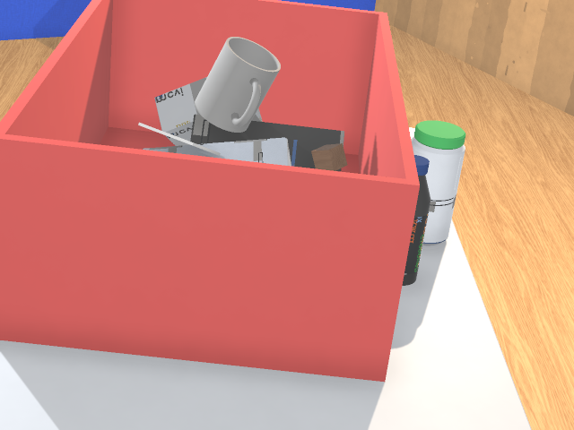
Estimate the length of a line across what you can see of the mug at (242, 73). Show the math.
Real span ≈ 12.2 cm
Opposite edges: (215, 125), (258, 45)
Span in pixels = √((258 - 215)² + (125 - 45)²) = 91 px
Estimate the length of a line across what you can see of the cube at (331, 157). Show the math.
Real span ≈ 4.0 cm
Opposite edges: (314, 162), (344, 154)
Span in pixels = √((344 - 314)² + (162 - 154)²) = 31 px
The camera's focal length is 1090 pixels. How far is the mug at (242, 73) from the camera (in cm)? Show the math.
Distance = focal length · real span / span in pixels = 1090 · 12.2 / 91 = 146.1 cm
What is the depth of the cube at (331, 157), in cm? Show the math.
Distance = focal length · real span / span in pixels = 1090 · 4.0 / 31 = 140.6 cm
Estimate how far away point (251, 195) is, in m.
1.016
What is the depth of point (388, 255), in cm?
103.8
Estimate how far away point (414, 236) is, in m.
1.259
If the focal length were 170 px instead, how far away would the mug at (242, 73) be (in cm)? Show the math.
Distance = focal length · real span / span in pixels = 170 · 12.2 / 91 = 22.8 cm
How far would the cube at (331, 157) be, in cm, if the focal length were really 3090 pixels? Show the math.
Distance = focal length · real span / span in pixels = 3090 · 4.0 / 31 = 398.7 cm
